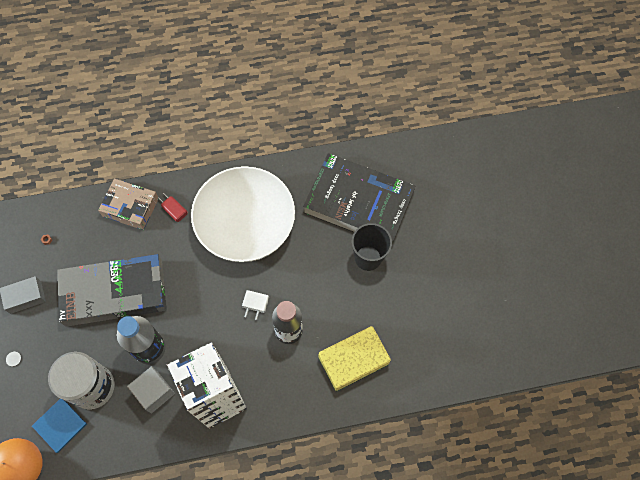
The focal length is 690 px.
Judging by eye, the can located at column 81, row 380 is 105 cm from the camera.
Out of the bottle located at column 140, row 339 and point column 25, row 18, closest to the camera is the bottle located at column 140, row 339.
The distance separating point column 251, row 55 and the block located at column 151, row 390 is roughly 166 cm.
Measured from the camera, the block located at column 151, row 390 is 110 cm away.
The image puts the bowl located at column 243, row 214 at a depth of 127 cm.
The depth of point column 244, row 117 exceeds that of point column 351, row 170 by 112 cm.
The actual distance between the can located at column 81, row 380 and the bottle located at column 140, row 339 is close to 11 cm.
